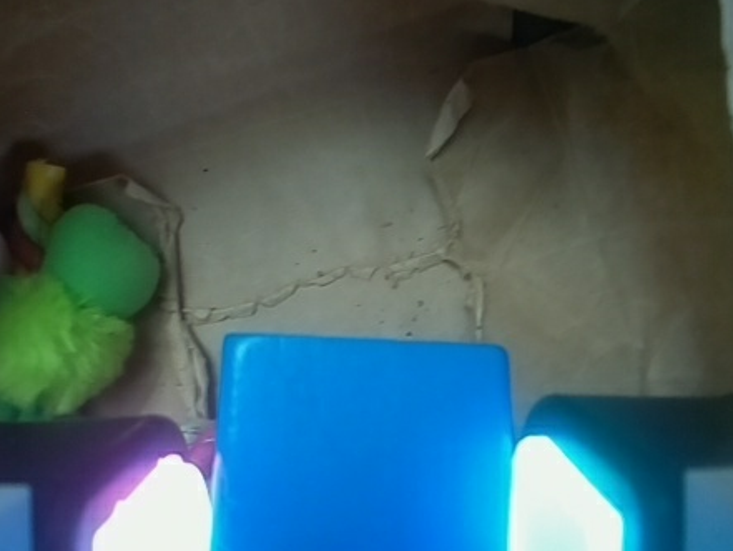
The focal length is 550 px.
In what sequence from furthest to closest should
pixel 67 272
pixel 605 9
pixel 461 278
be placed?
pixel 461 278 → pixel 67 272 → pixel 605 9

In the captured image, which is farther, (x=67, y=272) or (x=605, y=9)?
(x=67, y=272)

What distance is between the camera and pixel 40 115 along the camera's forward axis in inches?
6.92

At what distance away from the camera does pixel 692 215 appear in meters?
0.194

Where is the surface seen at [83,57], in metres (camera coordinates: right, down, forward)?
(-0.089, -0.069, 0.163)

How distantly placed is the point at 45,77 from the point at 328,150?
100mm

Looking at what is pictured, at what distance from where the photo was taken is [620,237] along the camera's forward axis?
217 mm

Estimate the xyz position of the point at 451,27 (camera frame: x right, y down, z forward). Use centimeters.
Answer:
(3.3, -9.4, 20.7)

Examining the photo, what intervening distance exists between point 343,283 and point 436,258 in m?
0.037

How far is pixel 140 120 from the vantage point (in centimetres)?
19.6

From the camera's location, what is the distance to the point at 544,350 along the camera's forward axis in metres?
0.215

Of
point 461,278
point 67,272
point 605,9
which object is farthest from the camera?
point 461,278

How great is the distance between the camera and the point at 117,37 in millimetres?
163

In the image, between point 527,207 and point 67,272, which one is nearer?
point 67,272

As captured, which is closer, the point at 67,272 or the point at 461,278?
the point at 67,272

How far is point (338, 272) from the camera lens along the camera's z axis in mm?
212

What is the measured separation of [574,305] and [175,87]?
172 millimetres

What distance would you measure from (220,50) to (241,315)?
0.319ft

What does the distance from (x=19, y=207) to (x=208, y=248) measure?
67mm

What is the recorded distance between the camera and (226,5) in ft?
0.566

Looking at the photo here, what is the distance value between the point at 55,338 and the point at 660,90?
20.2 cm

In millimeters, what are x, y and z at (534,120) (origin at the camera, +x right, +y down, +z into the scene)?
(65, -60, 213)

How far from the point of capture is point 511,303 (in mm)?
216
